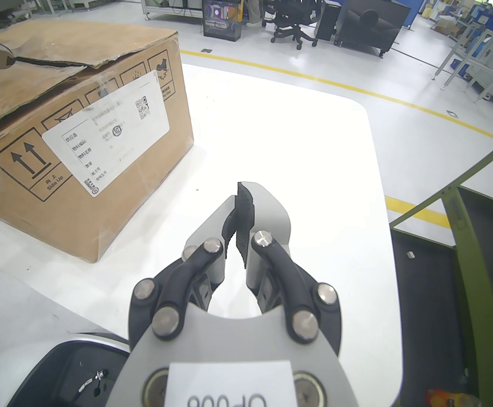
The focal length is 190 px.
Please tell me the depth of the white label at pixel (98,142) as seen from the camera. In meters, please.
about 0.166 metres
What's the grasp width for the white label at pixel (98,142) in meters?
about 0.072 metres
